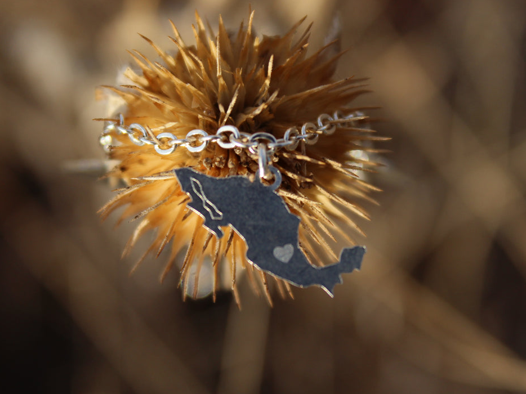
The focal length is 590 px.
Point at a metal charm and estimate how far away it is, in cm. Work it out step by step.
Location: (262, 227)
Edge pixels: (177, 168), (341, 280)
Apparent size = √((341 − 177)² + (280 − 168)²) = 199 px
True size ≈ 2.0 cm
Distance = focal length × true size ÷ apparent size = 590 × 2.0 ÷ 199 = 5.9 cm
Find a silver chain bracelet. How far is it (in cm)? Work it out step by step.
Location: (229, 135)
Edge pixels: (99, 140), (366, 119)
Apparent size = √((366 − 99)² + (140 − 119)²) = 268 px
True size ≈ 2.8 cm
Distance = focal length × true size ÷ apparent size = 590 × 2.8 ÷ 268 = 6.2 cm
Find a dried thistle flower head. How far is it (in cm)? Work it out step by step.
Location: (247, 106)
Edge pixels: (110, 157), (369, 130)
Apparent size = √((369 − 110)² + (157 − 130)²) = 260 px
True size ≈ 3.0 cm
Distance = focal length × true size ÷ apparent size = 590 × 3.0 ÷ 260 = 6.8 cm
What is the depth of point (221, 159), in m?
0.063
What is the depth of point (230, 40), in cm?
7.3
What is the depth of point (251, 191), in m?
0.059
